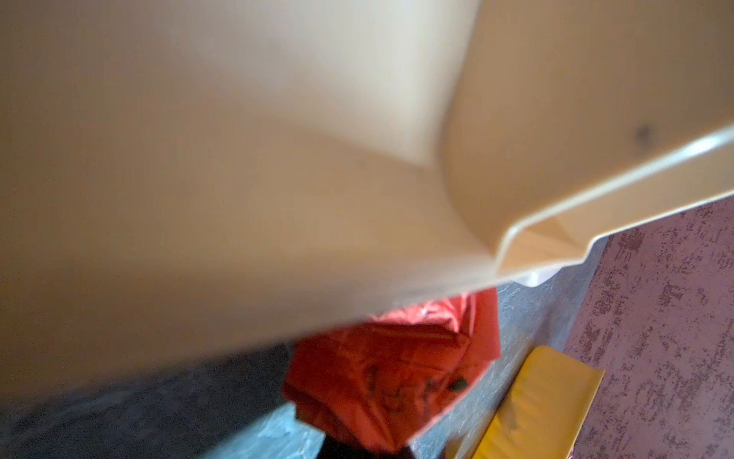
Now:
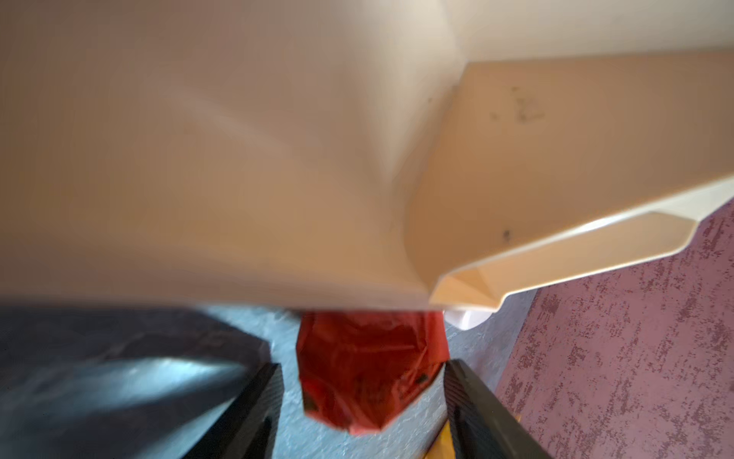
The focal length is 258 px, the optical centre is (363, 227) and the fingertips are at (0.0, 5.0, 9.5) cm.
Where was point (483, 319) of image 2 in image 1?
[556, 271]
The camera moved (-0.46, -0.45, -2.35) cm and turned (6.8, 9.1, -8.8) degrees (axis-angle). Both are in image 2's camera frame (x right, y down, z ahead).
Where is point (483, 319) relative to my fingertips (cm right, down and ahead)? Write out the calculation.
Match in image 1: (556, 271)
Lens distortion: small
Without the rotation = (556, 271) rotated by (-6.8, -9.1, 8.8) degrees = (493, 322)
Parallax in x = 493 − 483 = 10 px
Pixels from centre = 493 − 363 = 130 px
Depth = (focal length × move right − pixels from centre × move ahead) ÷ parallax = (258 × (-0.46) − 130 × (-2.35)) ÷ 10 = (-118.68 − (-305.5)) ÷ 10 = 186.82 ÷ 10 = 18.7 cm
Right of the camera ≈ 8.7 cm
Down from the camera ≈ 6.3 cm
Offset = (right, down, depth) − fingertips = (8.7, 6.3, 18.7) − (0.0, 5.0, 9.5) = (8.7, 1.3, 9.2) cm
Between the fingers? no
